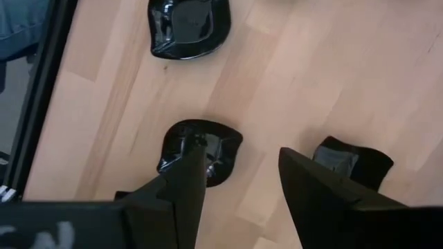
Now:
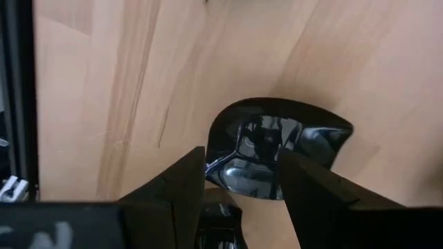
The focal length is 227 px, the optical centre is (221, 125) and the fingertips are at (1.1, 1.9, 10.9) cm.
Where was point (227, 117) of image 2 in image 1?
[174, 131]
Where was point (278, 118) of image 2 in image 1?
[202, 131]
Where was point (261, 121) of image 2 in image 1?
[193, 133]
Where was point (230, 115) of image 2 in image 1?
[175, 130]
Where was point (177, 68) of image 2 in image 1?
[145, 105]
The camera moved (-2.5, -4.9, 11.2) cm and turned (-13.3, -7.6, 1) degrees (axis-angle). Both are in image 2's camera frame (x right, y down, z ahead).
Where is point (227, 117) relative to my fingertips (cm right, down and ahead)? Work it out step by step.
Match in image 1: (174, 131)
Lens distortion: small
Corrected for the turn = (174, 131) rotated by (13.3, 7.6, -1) degrees = (204, 79)
Parallax in y = 79 − 117 = -38 px
Pixels from centre = 79 − 125 = -46 px
Depth = (focal length × move down − pixels from centre × move ahead) / parallax = (227 × (-4.9) − (-46) × 11.2) / (-38) = (-1112.3 − (-515.2)) / (-38) = -597.1 / (-38) = 15.7 cm
Right of the camera = (x − centre x) × depth / focal length = (227 − 221) × 15.7 / 227 = 0.4 cm
Down from the camera = (y − centre y) × depth / focal length = (117 − 125) × 15.7 / 227 = -0.6 cm
From the fingertips = (right, down, depth) − fingertips = (0.4, -0.6, 15.7) − (1.1, 1.9, 10.9) = (-0.7, -2.5, 4.8) cm
Is that point where the fingertips would close? no
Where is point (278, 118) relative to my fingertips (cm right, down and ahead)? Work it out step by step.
Match in image 1: (202, 131)
Lens distortion: small
Corrected for the turn = (202, 131) rotated by (13.3, 7.6, -1) degrees = (232, 78)
Parallax in x = 232 − 278 = -46 px
Pixels from centre = 232 − 221 = 11 px
Depth = (focal length × move right − pixels from centre × move ahead) / parallax = (227 × (-2.5) − 11 × 11.2) / (-46) = (-567.5 − 123.2) / (-46) = -690.7 / (-46) = 15.0 cm
Right of the camera = (x − centre x) × depth / focal length = (278 − 221) × 15.0 / 227 = 3.8 cm
Down from the camera = (y − centre y) × depth / focal length = (118 − 125) × 15.0 / 227 = -0.5 cm
From the fingertips = (right, down, depth) − fingertips = (3.8, -0.5, 15.0) − (1.1, 1.9, 10.9) = (2.7, -2.4, 4.1) cm
Is that point where the fingertips would close? no
